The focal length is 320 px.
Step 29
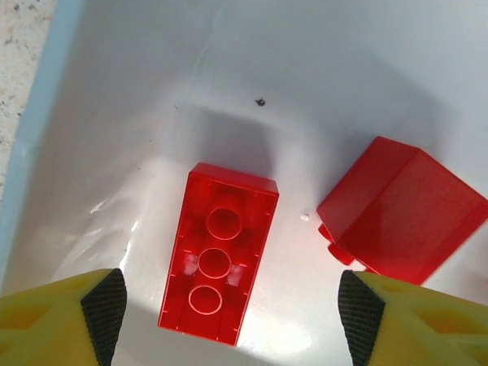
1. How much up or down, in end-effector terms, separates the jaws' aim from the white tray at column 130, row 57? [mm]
56 up
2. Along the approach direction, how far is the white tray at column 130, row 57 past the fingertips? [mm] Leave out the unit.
64
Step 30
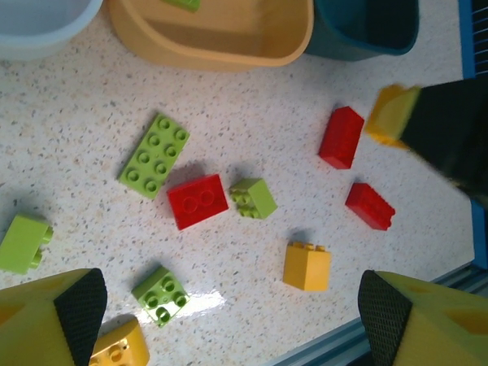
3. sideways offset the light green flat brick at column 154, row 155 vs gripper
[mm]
62 left
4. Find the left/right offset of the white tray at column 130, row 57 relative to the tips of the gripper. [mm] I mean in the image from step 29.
41 left
